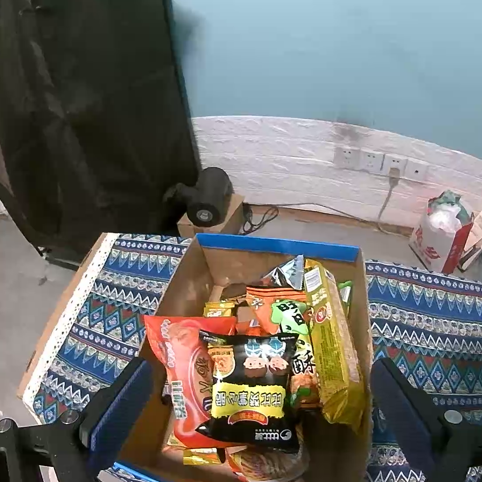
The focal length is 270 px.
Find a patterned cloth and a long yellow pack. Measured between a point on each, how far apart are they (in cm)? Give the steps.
Patterned cloth: pixel (461, 338), depth ≈ 35.4 cm
Long yellow pack: pixel (335, 351), depth ≈ 23.4 cm
Offset across the image ≈ 26.8 cm
Depth offset = 35.4 − 23.4 = 12.0 cm
Straight-line distance = √(offset across the image² + depth offset²) = √(26.8² + 12.0²) = 29.4 cm
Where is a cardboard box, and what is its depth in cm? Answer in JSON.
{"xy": [183, 285], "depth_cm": 34.5}
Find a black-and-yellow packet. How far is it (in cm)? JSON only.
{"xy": [252, 395], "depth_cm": 20.8}
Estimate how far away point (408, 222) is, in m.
0.95
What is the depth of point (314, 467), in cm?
26.2
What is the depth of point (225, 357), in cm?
21.9
